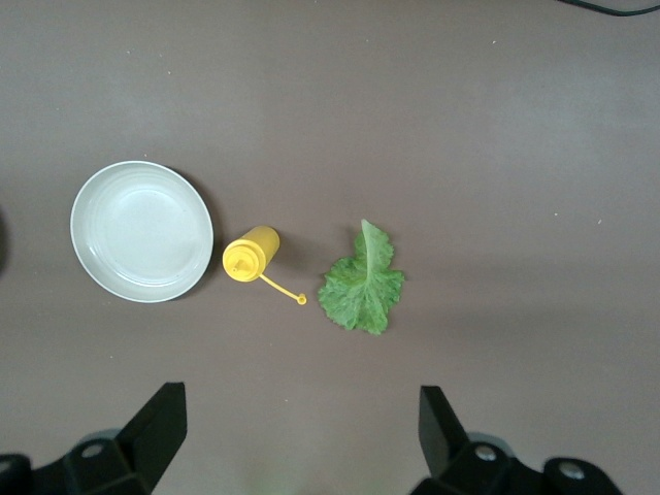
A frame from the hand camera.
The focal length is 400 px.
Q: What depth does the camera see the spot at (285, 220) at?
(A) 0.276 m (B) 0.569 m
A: B
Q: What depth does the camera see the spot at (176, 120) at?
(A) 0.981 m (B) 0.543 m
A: B
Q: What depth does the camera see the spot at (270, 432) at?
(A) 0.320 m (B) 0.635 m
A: B
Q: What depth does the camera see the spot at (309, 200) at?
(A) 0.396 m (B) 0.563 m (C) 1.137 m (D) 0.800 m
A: B
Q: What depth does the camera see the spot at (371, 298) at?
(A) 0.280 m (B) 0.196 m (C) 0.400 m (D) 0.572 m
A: D
